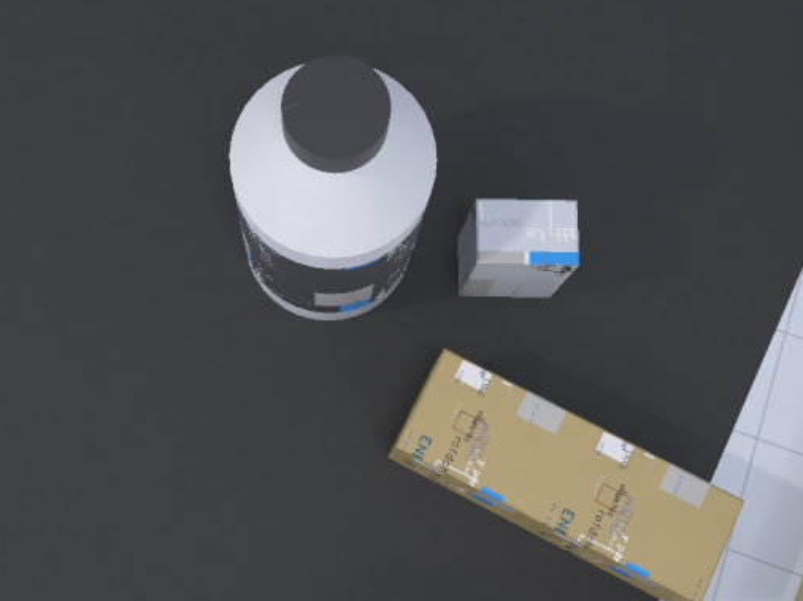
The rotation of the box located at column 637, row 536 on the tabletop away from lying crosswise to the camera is 27 deg.
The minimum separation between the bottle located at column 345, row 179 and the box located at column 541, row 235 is 0.7 in.
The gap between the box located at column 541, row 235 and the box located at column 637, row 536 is 1.1 in.
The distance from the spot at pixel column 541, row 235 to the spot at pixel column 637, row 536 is 4.1 in.
